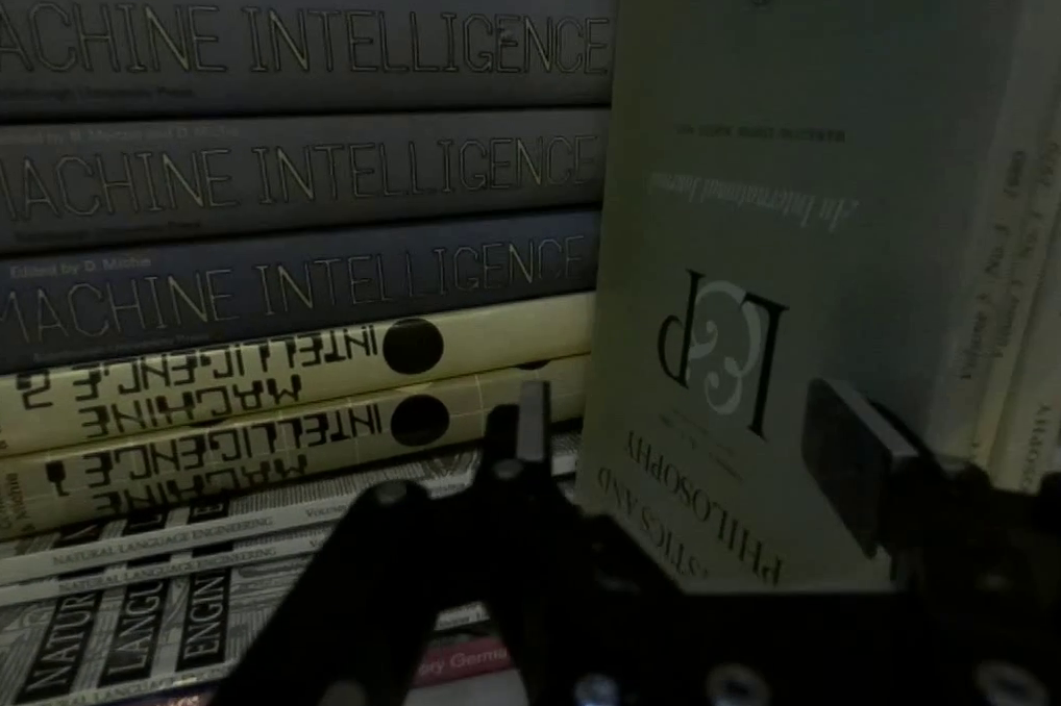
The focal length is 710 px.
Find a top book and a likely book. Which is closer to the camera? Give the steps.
Top book: pixel (30, 43), depth ≈ 20.8 cm
Likely book: pixel (155, 470), depth ≈ 25.5 cm
Depths: 20.8 < 25.5
Closer to the camera: top book
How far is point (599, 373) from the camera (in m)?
0.292
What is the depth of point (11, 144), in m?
0.216
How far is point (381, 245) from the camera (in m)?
0.262
